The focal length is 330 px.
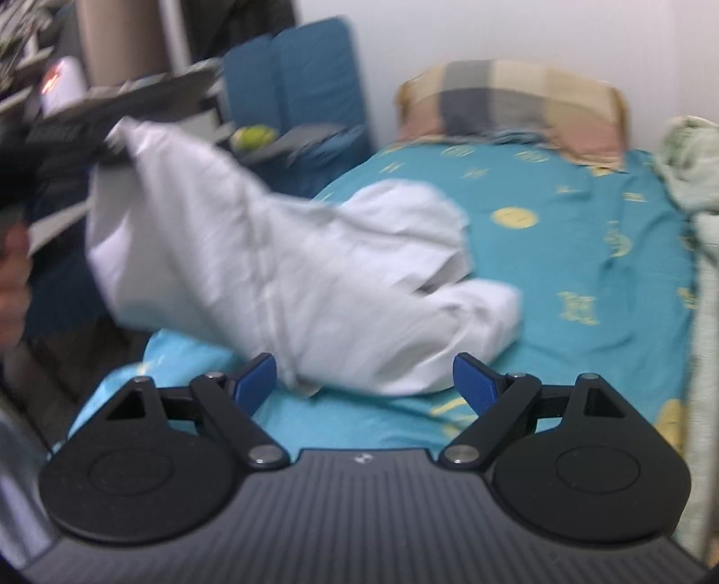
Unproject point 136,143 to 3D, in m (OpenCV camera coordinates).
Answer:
(-0.169, -0.100, 0.190)

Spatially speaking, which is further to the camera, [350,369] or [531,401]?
[350,369]

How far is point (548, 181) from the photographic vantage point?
61.7cm

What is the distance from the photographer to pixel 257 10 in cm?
126.5

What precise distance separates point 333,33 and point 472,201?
110.6cm

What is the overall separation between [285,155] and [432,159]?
0.537 meters

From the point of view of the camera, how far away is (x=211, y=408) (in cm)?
7.3

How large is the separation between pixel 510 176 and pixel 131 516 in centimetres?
75.5

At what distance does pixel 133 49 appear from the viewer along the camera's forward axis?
1235 mm

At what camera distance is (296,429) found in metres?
0.255

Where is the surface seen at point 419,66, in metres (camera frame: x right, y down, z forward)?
(0.212, -0.837, 1.116)

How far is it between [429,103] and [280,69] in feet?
2.459

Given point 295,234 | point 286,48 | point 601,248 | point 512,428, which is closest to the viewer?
point 512,428

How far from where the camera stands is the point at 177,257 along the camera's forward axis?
22.3 cm

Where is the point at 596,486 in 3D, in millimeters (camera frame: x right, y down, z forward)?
(40, 36, 39)

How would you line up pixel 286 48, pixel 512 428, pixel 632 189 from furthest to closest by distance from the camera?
pixel 286 48 → pixel 632 189 → pixel 512 428

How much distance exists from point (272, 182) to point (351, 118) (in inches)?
18.24

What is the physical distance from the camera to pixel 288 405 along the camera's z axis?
275mm

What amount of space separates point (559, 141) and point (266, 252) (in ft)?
2.959

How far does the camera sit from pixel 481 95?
0.878m

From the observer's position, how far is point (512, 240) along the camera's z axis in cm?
44.8

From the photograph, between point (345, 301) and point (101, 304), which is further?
point (101, 304)

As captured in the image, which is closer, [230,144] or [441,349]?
[441,349]
